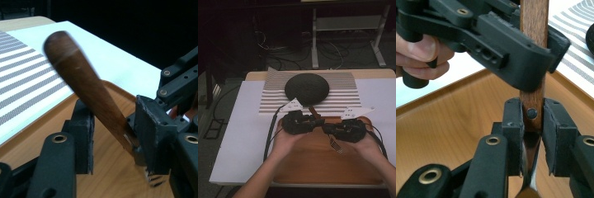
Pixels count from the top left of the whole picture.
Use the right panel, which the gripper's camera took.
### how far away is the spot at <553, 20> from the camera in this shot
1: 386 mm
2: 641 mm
1

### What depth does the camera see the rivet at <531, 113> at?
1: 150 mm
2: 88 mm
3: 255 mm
2

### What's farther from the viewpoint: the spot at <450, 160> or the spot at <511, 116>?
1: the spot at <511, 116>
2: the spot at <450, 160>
2

